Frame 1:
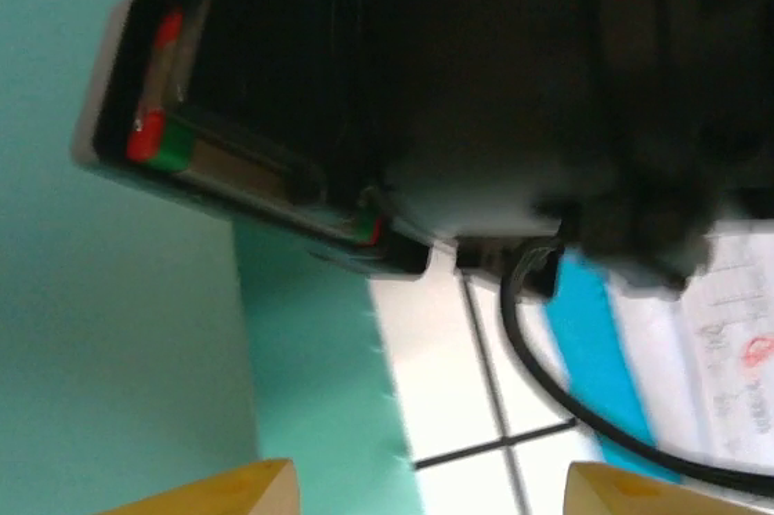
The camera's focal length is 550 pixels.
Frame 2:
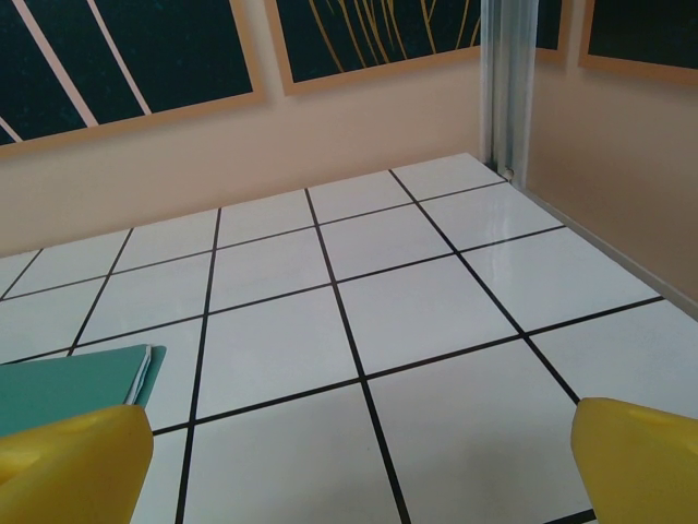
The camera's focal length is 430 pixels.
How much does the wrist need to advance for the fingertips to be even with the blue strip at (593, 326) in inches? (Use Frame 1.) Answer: ~5.6 inches.
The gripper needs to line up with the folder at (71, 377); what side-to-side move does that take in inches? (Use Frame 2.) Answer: 7.4 inches left.
